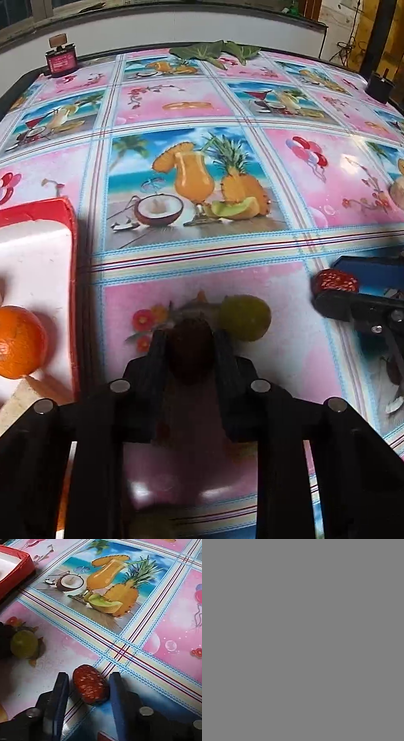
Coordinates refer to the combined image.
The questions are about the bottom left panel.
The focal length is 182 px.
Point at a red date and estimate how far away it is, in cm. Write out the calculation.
Position in the image: (91, 688)
Opposite edges: (77, 692), (103, 676)
Span in pixels = √((103 - 77)² + (692 - 676)²) = 31 px
Real span ≈ 2.0 cm
Distance from the camera = focal length × real span / span in pixels = 182 × 2.0 / 31 = 11.7 cm
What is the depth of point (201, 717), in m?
0.101
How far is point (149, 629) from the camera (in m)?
0.150
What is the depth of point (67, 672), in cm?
14.1
